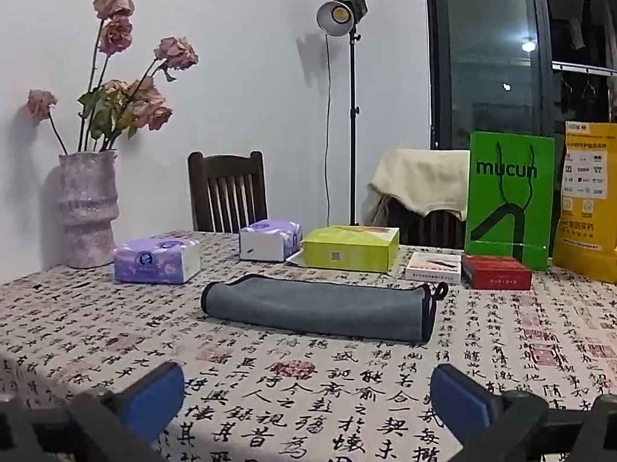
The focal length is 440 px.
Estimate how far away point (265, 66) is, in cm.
168.7
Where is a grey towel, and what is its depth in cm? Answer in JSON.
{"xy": [256, 299], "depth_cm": 55.3}
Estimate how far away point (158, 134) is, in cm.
115.1
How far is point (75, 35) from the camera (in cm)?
80.6
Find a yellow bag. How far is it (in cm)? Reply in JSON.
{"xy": [604, 180], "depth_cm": 68.1}
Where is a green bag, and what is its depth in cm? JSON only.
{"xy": [510, 196], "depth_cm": 78.7}
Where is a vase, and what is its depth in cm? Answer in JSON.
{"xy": [88, 202], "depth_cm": 79.3}
